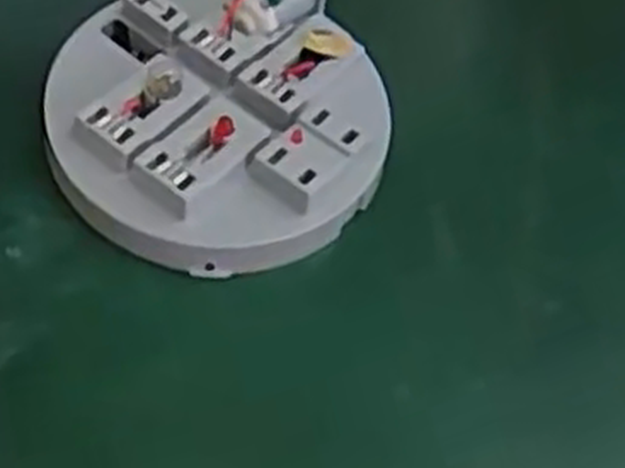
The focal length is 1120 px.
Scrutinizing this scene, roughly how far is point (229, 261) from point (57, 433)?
0.067 meters

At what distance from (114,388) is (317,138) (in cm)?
9.3

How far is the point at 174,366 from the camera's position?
0.295 metres

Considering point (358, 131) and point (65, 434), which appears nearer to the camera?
point (65, 434)

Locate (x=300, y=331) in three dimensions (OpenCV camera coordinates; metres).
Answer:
(-0.003, 0.026, 0.311)

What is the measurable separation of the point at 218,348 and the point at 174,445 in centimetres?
2.9

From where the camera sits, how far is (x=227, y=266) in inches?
12.55

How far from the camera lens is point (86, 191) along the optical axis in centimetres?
31.7

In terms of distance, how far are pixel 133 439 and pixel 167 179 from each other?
0.236ft

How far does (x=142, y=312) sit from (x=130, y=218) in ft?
0.092

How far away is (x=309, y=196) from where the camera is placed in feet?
1.033

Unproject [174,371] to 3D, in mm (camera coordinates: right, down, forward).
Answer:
(-36, 36, 294)

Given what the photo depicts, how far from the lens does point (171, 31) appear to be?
0.345 metres

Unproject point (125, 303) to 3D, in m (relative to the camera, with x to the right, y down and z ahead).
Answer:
(-0.052, 0.019, 0.307)

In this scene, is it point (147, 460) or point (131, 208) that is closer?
point (147, 460)

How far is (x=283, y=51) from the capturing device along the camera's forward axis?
343 mm

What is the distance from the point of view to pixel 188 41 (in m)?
0.343

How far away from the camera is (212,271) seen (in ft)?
1.043

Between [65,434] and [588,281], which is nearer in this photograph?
[65,434]

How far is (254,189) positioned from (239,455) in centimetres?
7.5

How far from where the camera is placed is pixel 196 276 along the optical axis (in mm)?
318
